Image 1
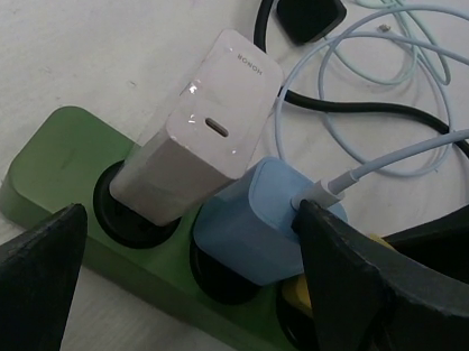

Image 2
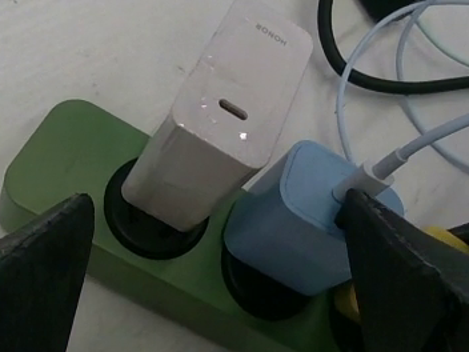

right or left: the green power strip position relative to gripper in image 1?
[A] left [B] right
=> [A] left
